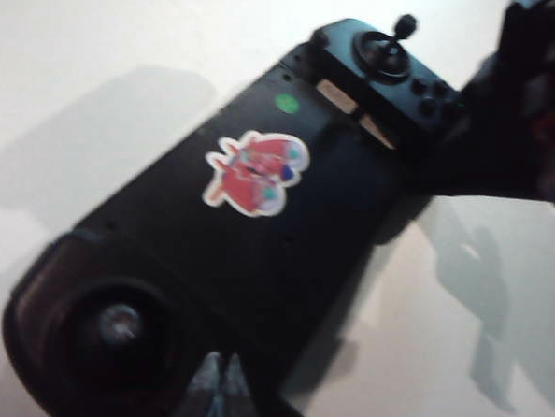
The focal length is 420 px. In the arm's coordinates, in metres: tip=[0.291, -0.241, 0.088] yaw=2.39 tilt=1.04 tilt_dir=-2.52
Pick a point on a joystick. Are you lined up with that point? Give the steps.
Joystick: pixel (117, 324)
Going straight down, the gripper lands at: (178, 395)
Offset right in the picture ≈ -0.024 m
Offset up in the picture ≈ 0.011 m
Picture right, in the arm's axes = (cos(yaw), sin(yaw)) = (cos(2.39), sin(2.39)) = (-0.731, 0.683)
Picture up, in the arm's axes = (-sin(yaw), cos(yaw)) = (-0.683, -0.731)
Move = offset right × picture right + offset up × picture up = -0.024 × (-0.731, 0.683) + 0.011 × (-0.683, -0.731) = (0.010, -0.024) m
New position = tip + move = (0.291, -0.241) + (0.010, -0.024) = (0.301, -0.265) m
Distance to move = √(0.010² + (-0.024)²) = 0.026 m
Lined up (within 0.02 m)? 0.026 ≥ 0.02, so no
